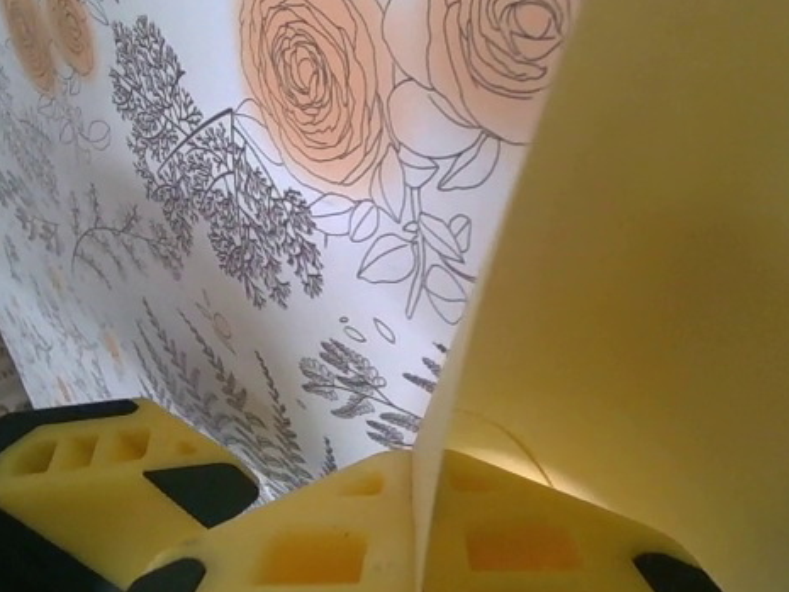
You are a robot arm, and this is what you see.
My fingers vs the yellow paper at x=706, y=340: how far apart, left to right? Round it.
Right: 3 centimeters.
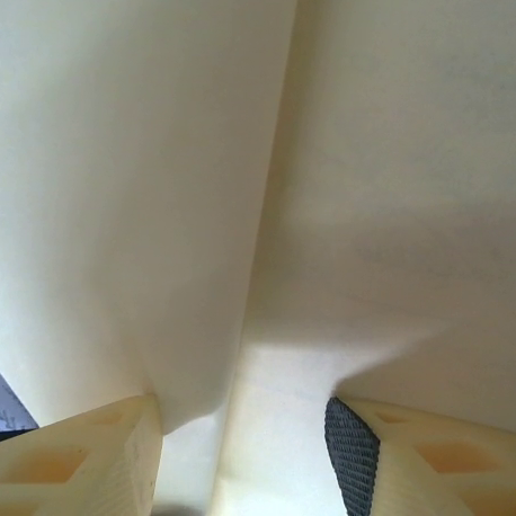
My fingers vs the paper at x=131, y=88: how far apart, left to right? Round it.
Left: 2 centimeters.
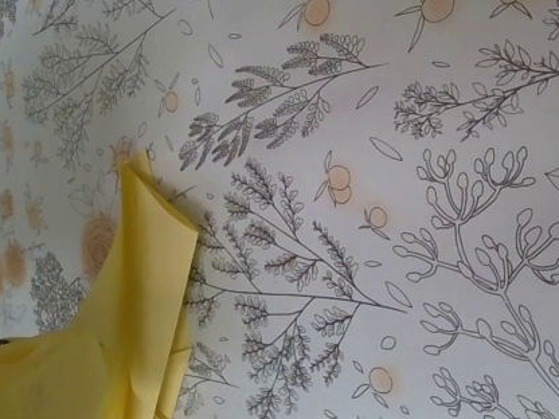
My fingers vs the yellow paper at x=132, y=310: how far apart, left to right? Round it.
Left: 10 centimeters.
